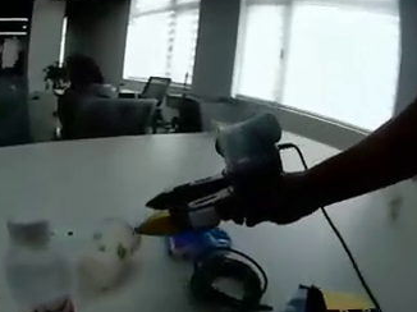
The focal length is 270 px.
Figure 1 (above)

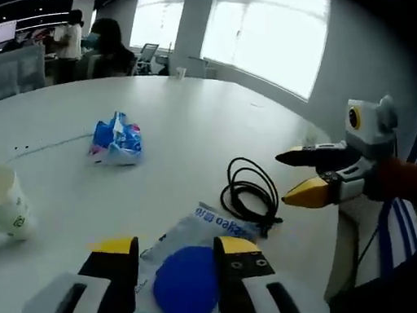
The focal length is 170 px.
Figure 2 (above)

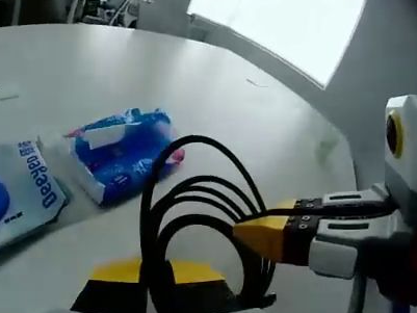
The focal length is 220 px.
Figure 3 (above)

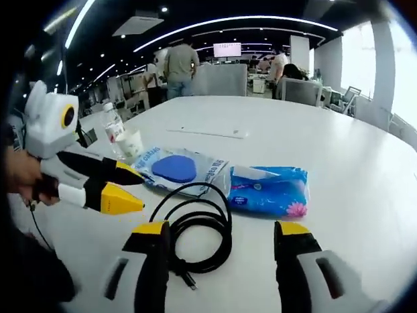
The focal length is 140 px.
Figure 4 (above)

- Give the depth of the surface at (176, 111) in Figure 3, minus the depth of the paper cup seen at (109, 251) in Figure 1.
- 0.08 meters.
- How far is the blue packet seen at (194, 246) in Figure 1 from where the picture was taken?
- 0.42 meters.
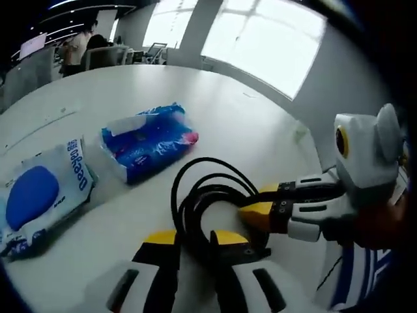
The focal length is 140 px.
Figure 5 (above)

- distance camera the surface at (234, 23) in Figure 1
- 3.10 meters.
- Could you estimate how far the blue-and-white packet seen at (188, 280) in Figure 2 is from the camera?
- 0.16 meters.
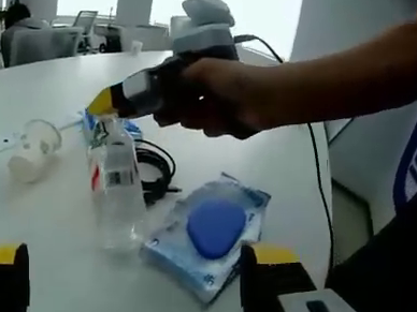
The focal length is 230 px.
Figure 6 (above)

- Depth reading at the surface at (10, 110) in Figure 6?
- 0.39 meters.
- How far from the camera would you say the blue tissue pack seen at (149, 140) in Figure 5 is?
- 0.16 meters.
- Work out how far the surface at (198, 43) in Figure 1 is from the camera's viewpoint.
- 3.58 meters.
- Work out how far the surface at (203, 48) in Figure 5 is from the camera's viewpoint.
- 2.05 meters.
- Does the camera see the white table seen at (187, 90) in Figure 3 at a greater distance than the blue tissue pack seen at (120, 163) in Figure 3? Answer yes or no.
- Yes.
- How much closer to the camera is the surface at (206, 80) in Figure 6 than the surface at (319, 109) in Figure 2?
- 1.55 meters.
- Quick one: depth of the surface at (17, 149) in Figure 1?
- 0.77 meters.
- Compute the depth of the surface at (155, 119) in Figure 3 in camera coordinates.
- 0.26 meters.
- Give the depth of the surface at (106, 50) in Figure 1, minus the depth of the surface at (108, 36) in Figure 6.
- 2.54 meters.
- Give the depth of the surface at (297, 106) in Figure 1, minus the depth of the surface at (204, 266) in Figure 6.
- 2.43 meters.
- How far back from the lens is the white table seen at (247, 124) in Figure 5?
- 0.36 meters.
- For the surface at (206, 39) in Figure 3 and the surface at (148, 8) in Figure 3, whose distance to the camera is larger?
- The surface at (206, 39) in Figure 3.
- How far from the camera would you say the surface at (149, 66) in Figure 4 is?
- 2.66 meters.
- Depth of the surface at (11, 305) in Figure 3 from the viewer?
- 0.08 meters.
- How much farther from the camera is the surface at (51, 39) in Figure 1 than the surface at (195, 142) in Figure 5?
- 4.85 meters.
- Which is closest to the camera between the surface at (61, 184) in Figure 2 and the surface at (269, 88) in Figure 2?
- The surface at (61, 184) in Figure 2.
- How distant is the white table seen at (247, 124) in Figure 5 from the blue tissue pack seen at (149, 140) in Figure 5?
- 0.29 meters.
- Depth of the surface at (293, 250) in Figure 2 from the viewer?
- 0.23 meters.
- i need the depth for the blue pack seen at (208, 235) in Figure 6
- 0.29 meters.
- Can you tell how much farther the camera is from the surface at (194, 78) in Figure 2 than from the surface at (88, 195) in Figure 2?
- 0.97 meters.
